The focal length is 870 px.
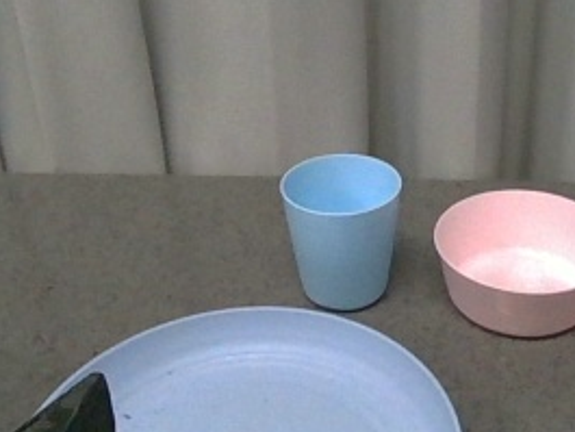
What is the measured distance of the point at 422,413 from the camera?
18.00 inches

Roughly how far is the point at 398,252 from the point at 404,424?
0.186 meters

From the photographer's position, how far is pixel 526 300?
1.658 ft

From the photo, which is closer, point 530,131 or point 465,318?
point 465,318

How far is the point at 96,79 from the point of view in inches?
27.76

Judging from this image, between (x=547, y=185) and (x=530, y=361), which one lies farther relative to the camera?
(x=547, y=185)

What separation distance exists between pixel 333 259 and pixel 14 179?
1.123ft

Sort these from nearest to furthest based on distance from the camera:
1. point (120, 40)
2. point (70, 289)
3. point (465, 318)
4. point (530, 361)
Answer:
point (530, 361) → point (465, 318) → point (70, 289) → point (120, 40)

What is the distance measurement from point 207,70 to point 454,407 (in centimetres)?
35.1

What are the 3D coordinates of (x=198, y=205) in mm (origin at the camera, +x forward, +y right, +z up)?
(700, -69, 9)

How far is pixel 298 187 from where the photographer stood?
568 millimetres

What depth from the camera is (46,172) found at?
76.4cm

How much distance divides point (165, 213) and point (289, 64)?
152 mm

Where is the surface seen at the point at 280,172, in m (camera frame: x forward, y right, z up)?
(0.737, -0.004, 0.037)

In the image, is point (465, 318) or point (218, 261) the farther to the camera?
point (218, 261)

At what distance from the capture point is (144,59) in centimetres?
70.4

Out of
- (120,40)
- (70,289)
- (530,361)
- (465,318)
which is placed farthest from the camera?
(120,40)

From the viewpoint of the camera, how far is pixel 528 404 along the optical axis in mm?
482

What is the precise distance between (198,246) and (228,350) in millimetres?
142

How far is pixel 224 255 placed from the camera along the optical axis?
2.089 feet

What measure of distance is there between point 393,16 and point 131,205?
0.257 metres

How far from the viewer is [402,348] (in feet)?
1.593

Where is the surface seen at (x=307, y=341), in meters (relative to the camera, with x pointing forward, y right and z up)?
(0.518, 0.013, -0.075)
